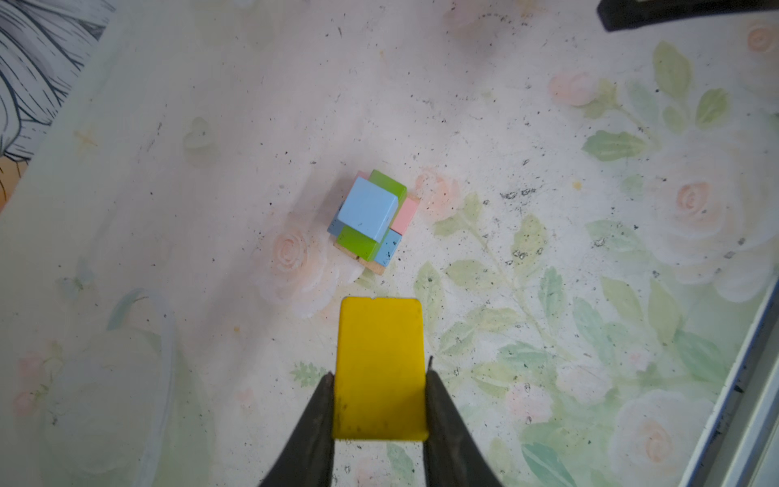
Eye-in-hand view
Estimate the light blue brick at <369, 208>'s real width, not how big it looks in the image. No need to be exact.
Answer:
32 millimetres
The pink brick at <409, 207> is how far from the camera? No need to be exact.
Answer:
234 millimetres
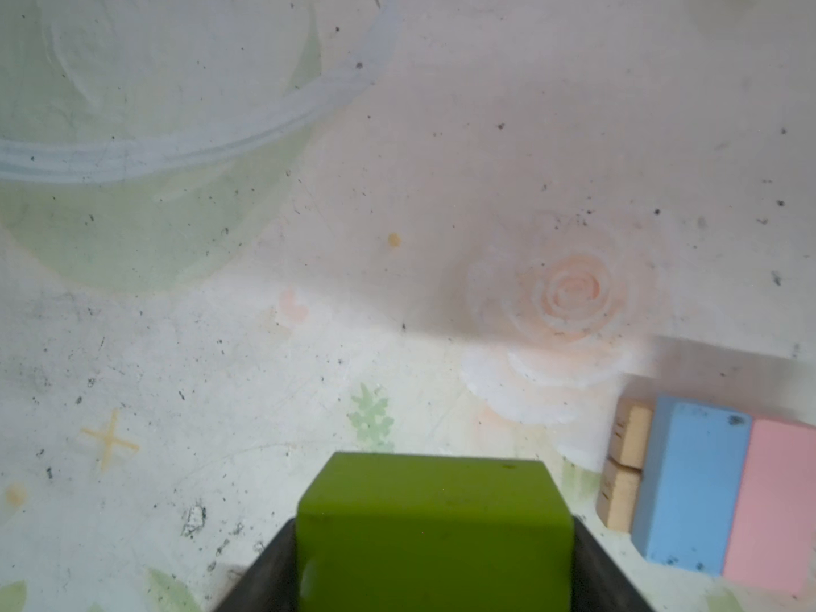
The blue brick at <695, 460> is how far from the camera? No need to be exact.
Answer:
147 millimetres
